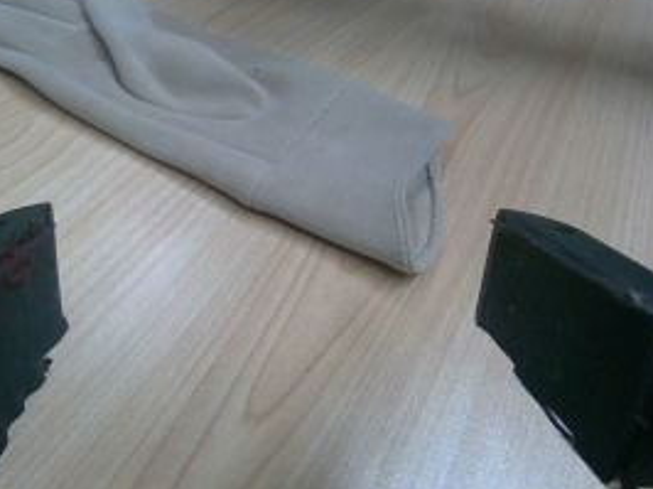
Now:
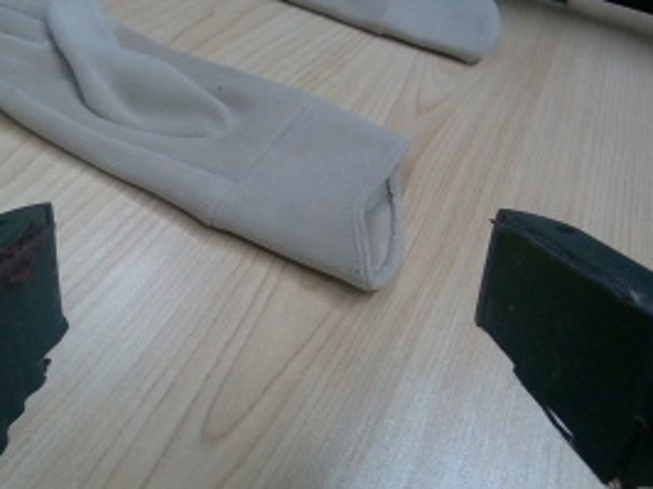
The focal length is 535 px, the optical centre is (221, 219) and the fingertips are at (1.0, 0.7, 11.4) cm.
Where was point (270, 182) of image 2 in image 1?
[309, 164]
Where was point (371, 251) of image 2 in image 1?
[413, 234]
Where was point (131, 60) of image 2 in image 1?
[167, 41]
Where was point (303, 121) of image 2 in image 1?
[341, 103]
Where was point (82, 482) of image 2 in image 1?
[130, 455]
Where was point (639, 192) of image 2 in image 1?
out of view
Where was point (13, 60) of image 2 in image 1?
[50, 41]
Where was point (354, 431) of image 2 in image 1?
[398, 412]
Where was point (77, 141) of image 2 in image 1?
[115, 122]
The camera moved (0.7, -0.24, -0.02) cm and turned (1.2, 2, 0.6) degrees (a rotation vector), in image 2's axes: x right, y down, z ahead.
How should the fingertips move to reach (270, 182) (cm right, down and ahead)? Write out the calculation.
Match in image 1: (309, 164)
Lens distortion: small
With the camera's turn undone = (309, 164) rotated by (-1.2, -2, -0.6) degrees = (289, 175)
Disparity in x = 289 − 270 = 19 px
Pixels from centre = 289 − 221 = 68 px
Depth = (focal length × move right − pixels from centre × move ahead) / disparity = (535 × 0.7 − 68 × (-0.02)) / 19 = (374.5 − (-1.36)) / 19 = 375.86 / 19 = 19.8 cm
Right of the camera = (x − centre x) × depth / focal length = (270 − 221) × 19.8 / 535 = 1.8 cm
Down from the camera = (y − centre y) × depth / focal length = (182 − 219) × 19.8 / 535 = -1.4 cm
Offset = (right, down, depth) − fingertips = (1.8, -1.4, 19.8) − (1.0, 0.7, 11.4) = (0.8, -2.1, 8.4) cm
Would the fingertips close on that exact spot? no
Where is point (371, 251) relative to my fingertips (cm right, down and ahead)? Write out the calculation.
Match in image 1: (413, 234)
Lens distortion: small
With the camera's turn undone = (413, 234) rotated by (-1.2, -2, -0.6) degrees = (393, 243)
Disparity in x = 393 − 371 = 22 px
Pixels from centre = 393 − 221 = 172 px
Depth = (focal length × move right − pixels from centre × move ahead) / disparity = (535 × 0.7 − 172 × (-0.02)) / 22 = (374.5 − (-3.44)) / 22 = 377.94 / 22 = 17.2 cm
Right of the camera = (x − centre x) × depth / focal length = (371 − 221) × 17.2 / 535 = 4.8 cm
Down from the camera = (y − centre y) × depth / focal length = (251 − 219) × 17.2 / 535 = 1.0 cm
Offset = (right, down, depth) − fingertips = (4.8, 1.0, 17.2) − (1.0, 0.7, 11.4) = (3.8, 0.3, 5.8) cm
Would the fingertips close on that exact spot? no
